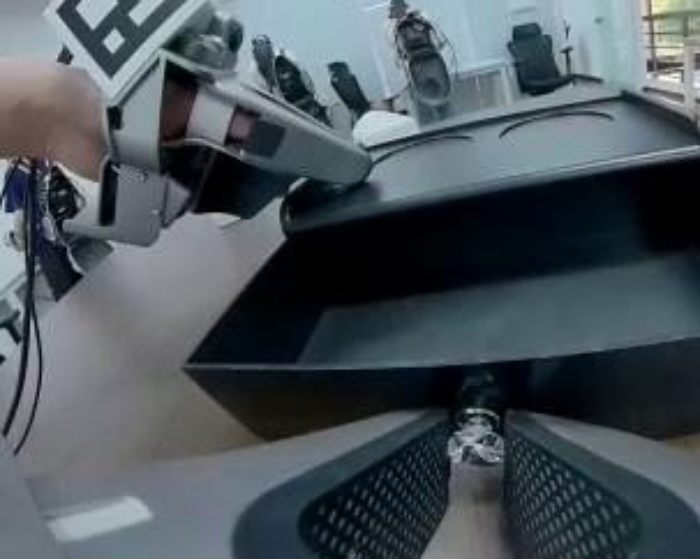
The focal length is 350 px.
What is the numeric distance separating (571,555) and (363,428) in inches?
2.56

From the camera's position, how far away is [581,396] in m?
0.096

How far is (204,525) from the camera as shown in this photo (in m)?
0.059

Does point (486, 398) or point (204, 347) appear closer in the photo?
point (486, 398)

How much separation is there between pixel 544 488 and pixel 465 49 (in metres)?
4.097

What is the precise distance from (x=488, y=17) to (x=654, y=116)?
13.143 feet

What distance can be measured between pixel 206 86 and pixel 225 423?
0.603ft

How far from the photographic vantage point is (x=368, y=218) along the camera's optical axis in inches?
7.57

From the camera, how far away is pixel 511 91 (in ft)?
9.792

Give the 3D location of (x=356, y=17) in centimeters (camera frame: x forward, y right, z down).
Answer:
(326.4, -11.6, -276.6)

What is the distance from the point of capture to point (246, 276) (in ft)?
1.249

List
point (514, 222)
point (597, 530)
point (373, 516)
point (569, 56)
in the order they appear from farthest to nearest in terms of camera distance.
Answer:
point (569, 56)
point (514, 222)
point (373, 516)
point (597, 530)

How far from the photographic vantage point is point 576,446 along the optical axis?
0.231 ft

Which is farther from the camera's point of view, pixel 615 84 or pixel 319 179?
pixel 615 84

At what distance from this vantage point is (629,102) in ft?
0.599

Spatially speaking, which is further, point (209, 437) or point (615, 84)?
point (615, 84)

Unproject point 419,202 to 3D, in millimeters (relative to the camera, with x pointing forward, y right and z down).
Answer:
(177, 34, -40)

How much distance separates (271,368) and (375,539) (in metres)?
0.075

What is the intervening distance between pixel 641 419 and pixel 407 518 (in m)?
0.087

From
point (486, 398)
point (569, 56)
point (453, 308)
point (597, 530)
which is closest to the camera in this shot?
point (597, 530)

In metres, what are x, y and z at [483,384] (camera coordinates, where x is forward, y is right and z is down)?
(0.106, 0.041, 0.035)

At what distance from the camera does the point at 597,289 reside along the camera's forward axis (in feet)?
0.488

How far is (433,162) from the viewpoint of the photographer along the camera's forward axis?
0.215 m
